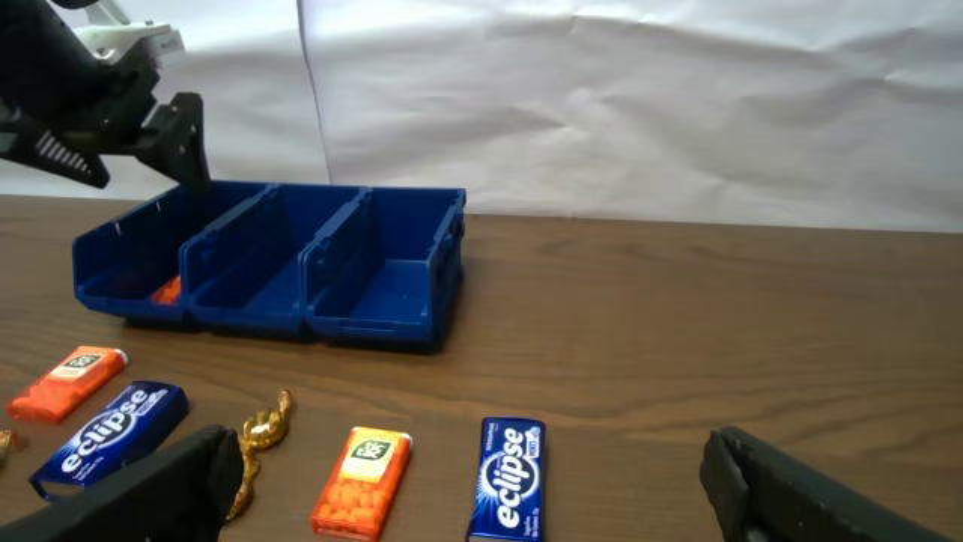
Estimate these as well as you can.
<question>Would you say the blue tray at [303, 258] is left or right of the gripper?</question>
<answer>left</answer>
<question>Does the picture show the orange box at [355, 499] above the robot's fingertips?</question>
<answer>no</answer>
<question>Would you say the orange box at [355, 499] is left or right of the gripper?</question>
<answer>left</answer>
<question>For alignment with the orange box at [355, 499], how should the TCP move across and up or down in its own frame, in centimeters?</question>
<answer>left: 6.8 cm, down: 15.6 cm</answer>
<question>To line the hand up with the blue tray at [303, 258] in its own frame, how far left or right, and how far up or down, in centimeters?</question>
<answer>left: 13.6 cm, down: 8.9 cm</answer>
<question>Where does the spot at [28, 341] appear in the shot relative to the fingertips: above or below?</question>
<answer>above</answer>
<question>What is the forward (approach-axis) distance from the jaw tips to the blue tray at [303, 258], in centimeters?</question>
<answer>25.5 cm</answer>
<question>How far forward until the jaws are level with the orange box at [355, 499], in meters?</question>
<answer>0.100 m</answer>
